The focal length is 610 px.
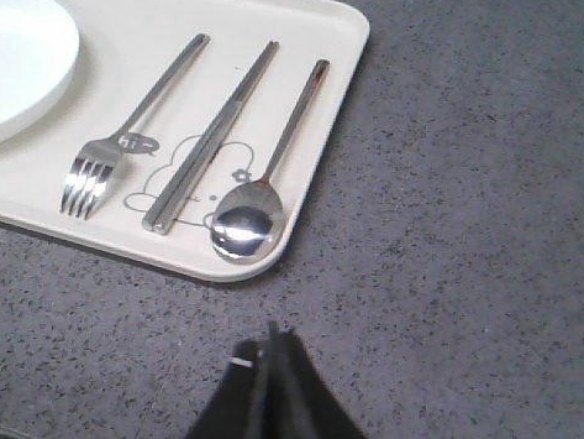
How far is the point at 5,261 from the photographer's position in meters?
0.306

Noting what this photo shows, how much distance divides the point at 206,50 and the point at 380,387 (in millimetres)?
274

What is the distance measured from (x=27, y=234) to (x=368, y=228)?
0.602ft

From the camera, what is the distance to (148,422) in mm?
256

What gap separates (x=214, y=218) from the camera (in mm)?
322

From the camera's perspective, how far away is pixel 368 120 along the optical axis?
0.395 meters

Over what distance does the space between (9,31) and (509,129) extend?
352mm

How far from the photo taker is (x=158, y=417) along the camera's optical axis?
10.12 inches

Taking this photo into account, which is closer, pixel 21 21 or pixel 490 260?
pixel 490 260

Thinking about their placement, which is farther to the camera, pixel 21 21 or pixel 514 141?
pixel 21 21

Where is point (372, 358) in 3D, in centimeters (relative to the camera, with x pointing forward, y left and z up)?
(28.3, -3.7, -6.4)

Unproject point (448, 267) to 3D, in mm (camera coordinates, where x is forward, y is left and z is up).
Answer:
(320, -81, -25)

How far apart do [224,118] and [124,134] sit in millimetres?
63

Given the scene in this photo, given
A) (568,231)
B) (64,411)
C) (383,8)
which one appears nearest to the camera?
(64,411)

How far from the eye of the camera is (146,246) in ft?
1.033

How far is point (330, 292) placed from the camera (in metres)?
0.305

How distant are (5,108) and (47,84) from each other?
0.031 meters

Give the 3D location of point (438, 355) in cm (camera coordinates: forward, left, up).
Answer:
(28.6, -6.7, -6.3)

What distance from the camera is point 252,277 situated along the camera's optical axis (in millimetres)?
309

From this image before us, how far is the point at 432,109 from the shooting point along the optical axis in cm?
40.5

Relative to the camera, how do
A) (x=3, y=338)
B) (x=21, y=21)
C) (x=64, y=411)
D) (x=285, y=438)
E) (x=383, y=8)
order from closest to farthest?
(x=285, y=438)
(x=64, y=411)
(x=3, y=338)
(x=21, y=21)
(x=383, y=8)

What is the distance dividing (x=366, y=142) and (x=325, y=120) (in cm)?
3.1

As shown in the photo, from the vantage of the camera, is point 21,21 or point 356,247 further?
point 21,21
